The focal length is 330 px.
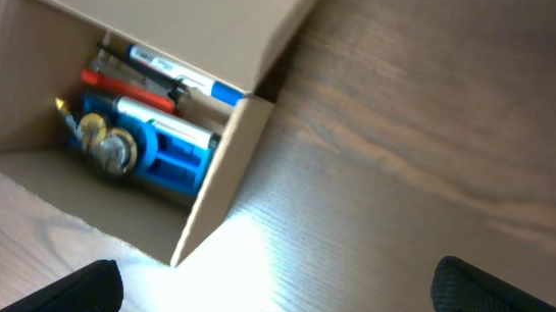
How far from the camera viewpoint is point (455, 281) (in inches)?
3.28

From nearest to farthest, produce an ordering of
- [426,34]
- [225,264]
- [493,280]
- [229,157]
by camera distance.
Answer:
[493,280], [229,157], [426,34], [225,264]

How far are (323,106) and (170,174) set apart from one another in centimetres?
15.7

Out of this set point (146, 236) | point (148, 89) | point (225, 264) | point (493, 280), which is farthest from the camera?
point (225, 264)

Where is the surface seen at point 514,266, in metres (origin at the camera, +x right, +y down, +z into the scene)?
(0.206, 0.097, 0.287)

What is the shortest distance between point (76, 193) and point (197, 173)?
0.102 m

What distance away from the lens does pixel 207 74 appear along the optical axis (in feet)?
0.700

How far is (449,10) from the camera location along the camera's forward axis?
0.907ft

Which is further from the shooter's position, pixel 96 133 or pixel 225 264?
pixel 225 264

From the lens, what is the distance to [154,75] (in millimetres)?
310

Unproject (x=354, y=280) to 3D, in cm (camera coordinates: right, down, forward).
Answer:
(7.3, 11.9, 31.3)

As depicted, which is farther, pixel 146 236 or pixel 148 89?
pixel 148 89

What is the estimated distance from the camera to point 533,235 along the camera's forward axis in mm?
282

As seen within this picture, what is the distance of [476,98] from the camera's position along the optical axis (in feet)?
0.916

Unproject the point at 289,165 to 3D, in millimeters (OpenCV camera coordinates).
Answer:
(10, 9, 312)

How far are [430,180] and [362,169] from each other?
0.059 meters

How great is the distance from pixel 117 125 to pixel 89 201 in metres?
0.074

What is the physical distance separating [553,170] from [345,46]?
0.202 m

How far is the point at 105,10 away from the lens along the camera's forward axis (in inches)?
9.01

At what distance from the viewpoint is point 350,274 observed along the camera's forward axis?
0.313m

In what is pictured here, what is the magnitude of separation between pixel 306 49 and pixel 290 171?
4.42 inches

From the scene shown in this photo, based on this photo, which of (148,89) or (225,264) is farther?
(225,264)

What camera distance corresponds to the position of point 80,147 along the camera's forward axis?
336 mm
